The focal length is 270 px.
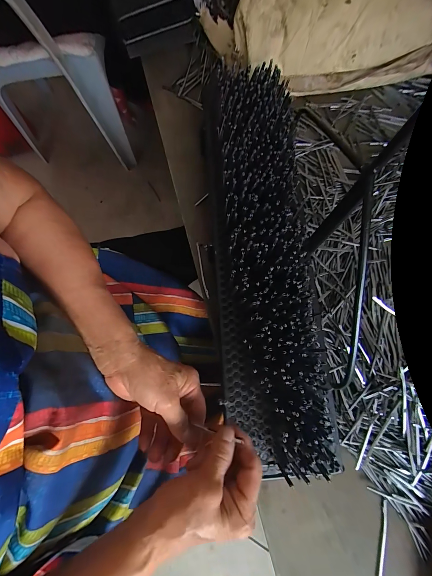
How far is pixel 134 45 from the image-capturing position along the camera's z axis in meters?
0.53

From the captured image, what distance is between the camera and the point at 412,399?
1.276ft

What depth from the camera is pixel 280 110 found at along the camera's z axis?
1.358 feet

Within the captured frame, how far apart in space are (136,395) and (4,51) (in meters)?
0.94

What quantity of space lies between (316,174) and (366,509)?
0.56 metres

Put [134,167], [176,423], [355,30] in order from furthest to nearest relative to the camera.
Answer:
[134,167] → [355,30] → [176,423]

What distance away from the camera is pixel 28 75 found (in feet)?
2.42

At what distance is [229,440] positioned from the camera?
26.3cm

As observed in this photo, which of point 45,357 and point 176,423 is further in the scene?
point 176,423

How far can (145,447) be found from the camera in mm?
285

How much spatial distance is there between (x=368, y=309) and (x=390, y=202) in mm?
220

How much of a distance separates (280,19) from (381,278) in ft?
1.64

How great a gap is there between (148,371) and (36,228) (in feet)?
0.60

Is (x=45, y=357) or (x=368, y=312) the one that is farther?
(x=368, y=312)

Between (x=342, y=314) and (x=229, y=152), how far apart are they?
0.31 metres

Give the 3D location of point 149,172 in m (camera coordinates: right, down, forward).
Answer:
(-0.254, -0.445, 1.018)

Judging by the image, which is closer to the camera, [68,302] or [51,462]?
[51,462]

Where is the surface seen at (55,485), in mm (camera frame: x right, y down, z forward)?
(-138, 170, 229)

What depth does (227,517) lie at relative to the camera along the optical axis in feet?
0.75

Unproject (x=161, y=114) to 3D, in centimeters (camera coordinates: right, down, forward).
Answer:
(-10.5, -33.8, 51.6)

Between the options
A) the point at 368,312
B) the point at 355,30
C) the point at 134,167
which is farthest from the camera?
the point at 134,167

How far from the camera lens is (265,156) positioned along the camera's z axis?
15.22 inches

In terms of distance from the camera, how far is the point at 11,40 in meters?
0.67
